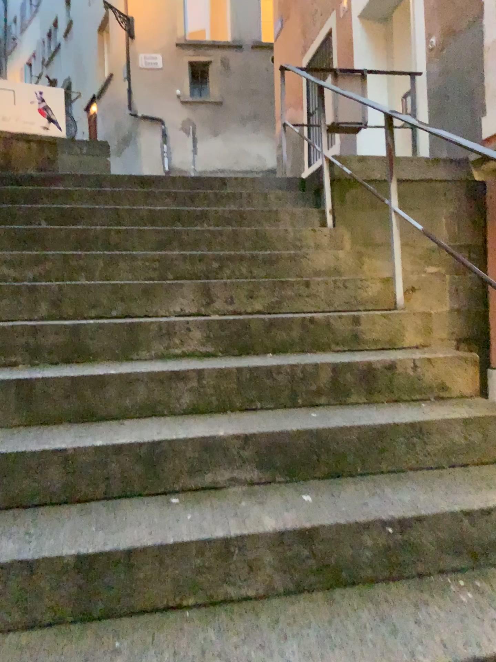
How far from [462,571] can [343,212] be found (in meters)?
2.65

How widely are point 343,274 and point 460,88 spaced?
2.17 metres

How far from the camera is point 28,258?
2.83 meters

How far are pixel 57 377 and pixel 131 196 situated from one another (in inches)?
87.4

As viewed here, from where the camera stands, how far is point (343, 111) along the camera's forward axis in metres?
4.68

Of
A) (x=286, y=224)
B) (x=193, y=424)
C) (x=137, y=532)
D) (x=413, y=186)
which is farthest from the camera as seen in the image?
(x=413, y=186)

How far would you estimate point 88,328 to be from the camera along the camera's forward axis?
2273mm

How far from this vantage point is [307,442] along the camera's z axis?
166cm

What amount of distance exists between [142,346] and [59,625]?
3.67ft

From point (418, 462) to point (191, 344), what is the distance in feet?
3.19

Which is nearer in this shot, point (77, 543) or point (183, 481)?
point (77, 543)

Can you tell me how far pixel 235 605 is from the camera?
1295 mm

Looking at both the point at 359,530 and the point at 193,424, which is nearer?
the point at 359,530

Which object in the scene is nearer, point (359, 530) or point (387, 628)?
point (387, 628)

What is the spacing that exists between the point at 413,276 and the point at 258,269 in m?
1.22

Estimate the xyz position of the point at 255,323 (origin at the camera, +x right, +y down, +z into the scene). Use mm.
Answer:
(38, -2, 2367)

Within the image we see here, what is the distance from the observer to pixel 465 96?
397cm

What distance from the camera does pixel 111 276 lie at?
105 inches

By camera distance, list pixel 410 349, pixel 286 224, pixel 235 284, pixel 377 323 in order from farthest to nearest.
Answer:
pixel 286 224 → pixel 235 284 → pixel 377 323 → pixel 410 349

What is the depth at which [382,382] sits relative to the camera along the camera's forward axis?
2.06m

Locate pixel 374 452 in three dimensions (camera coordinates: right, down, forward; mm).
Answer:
(399, 402, 1712)

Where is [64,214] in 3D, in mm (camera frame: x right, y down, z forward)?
(-1134, -678, 3406)

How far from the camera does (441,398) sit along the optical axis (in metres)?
2.05
